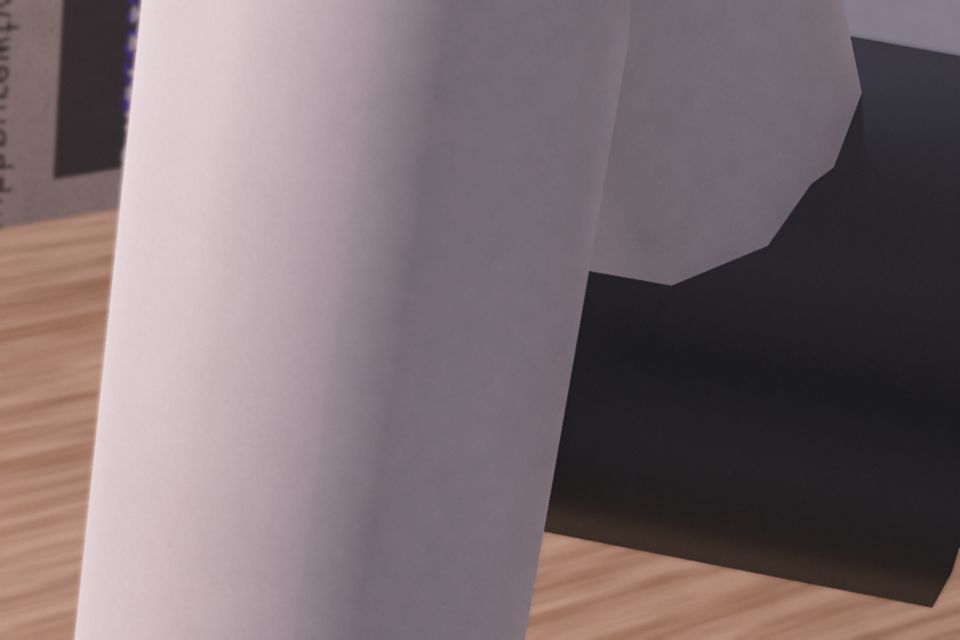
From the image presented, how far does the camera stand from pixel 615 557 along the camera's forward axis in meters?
1.208

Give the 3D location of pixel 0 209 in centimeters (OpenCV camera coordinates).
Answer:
(-24.9, -5.7, 139.7)

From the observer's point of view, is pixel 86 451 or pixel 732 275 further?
pixel 86 451

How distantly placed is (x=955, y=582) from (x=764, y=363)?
32.97 inches

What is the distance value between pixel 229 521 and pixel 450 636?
3.9cm

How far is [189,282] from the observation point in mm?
380

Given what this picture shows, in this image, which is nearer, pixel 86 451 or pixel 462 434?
pixel 462 434

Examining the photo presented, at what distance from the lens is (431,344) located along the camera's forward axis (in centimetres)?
37.6

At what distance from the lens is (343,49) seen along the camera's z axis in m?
0.359

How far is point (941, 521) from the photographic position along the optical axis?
42.2 cm

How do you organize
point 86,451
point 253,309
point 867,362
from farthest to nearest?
1. point 86,451
2. point 867,362
3. point 253,309

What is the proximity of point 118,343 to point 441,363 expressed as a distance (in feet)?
0.173

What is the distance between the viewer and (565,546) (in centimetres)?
121.1

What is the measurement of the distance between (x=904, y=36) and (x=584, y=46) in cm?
357.8

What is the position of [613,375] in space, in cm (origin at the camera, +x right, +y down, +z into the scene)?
(2.1, 0.9, 41.7)

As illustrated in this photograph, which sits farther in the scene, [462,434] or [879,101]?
[879,101]

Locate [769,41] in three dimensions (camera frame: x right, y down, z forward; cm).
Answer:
(4.3, -4.1, 39.6)

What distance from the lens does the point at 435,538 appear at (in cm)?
39.0

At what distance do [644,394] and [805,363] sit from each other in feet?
0.083

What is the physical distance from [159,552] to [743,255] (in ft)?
0.327

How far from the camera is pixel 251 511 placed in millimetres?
385

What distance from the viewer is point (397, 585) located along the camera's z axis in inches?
15.33

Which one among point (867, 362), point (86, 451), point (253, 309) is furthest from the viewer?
point (86, 451)
